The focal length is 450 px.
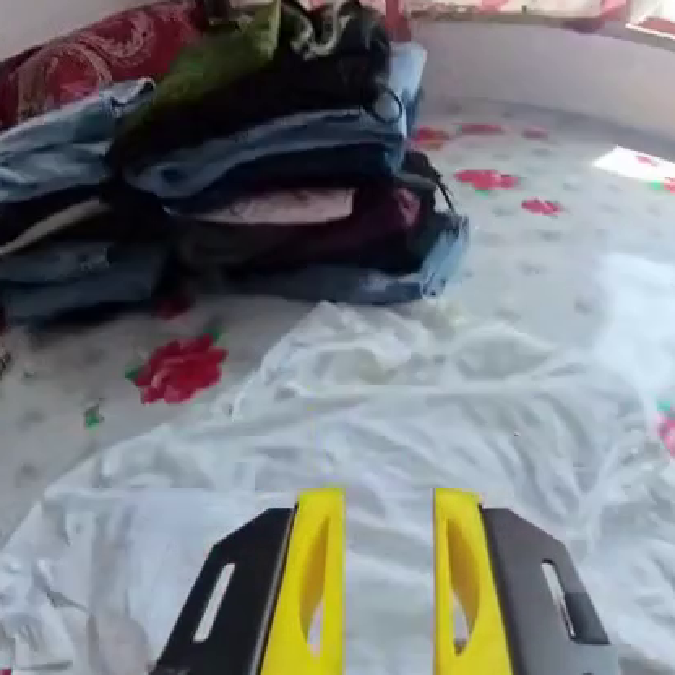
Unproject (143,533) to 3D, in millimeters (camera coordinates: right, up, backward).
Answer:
(-172, -157, -348)

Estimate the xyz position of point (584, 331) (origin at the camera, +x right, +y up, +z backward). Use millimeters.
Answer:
(276, 22, -482)

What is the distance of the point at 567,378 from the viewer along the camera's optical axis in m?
0.42

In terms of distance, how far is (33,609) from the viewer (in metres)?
0.31

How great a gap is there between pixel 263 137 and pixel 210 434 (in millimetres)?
311

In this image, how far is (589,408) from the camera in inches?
15.41

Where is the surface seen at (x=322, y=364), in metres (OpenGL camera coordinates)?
(-0.017, -0.028, -0.494)

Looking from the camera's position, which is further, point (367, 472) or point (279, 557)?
point (367, 472)

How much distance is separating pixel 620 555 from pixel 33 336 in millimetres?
877

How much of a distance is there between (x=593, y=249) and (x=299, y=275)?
1.390 feet

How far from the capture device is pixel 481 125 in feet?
4.01

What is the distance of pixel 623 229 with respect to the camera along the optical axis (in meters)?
0.68

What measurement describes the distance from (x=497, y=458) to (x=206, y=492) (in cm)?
25.4

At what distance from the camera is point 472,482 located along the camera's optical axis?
34.2cm

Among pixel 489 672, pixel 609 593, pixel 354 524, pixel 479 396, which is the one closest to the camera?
pixel 489 672

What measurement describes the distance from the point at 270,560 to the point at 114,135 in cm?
61.3

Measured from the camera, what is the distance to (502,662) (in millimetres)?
57

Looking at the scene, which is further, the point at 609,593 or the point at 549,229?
the point at 549,229

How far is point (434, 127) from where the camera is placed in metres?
1.23

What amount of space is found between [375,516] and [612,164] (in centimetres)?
101.5

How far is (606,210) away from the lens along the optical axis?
73.8cm

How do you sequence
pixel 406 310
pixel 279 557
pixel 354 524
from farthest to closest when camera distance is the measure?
1. pixel 406 310
2. pixel 354 524
3. pixel 279 557

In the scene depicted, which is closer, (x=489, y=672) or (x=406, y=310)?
(x=489, y=672)
